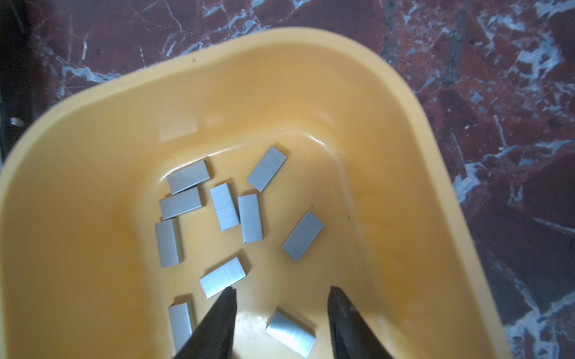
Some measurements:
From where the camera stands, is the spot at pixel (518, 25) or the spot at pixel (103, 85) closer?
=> The spot at pixel (103, 85).
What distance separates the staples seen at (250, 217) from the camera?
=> 12.7 centimeters.
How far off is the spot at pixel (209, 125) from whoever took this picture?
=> 11.7 centimeters.
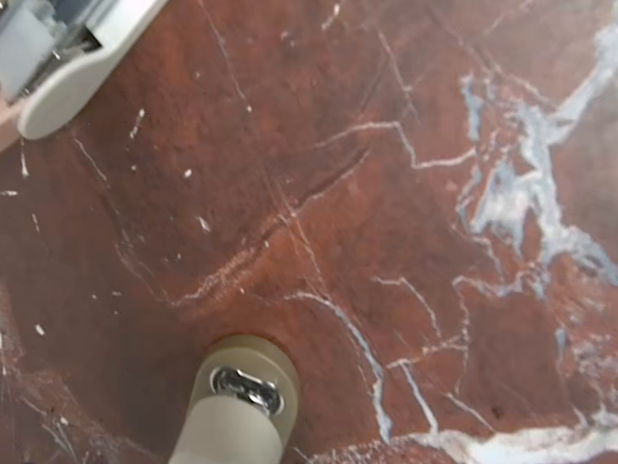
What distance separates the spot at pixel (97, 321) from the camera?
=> 14.2 centimeters.
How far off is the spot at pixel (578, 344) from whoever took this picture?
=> 13.4 centimeters.
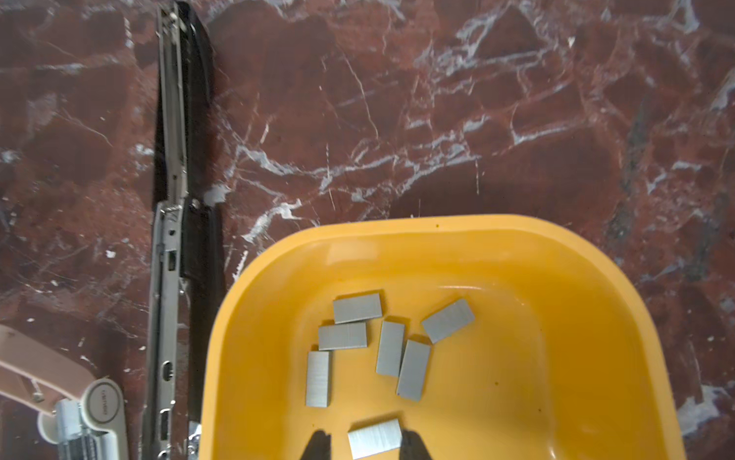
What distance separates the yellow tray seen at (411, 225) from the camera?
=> 13.4 centimeters.
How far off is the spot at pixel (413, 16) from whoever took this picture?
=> 24.7 centimeters.
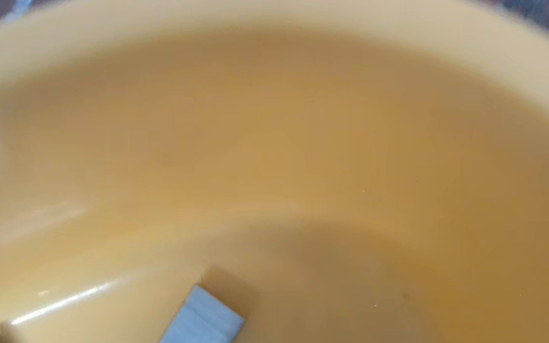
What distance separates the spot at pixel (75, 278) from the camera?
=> 9.5 centimeters.
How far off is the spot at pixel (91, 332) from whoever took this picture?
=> 9.5 centimeters.
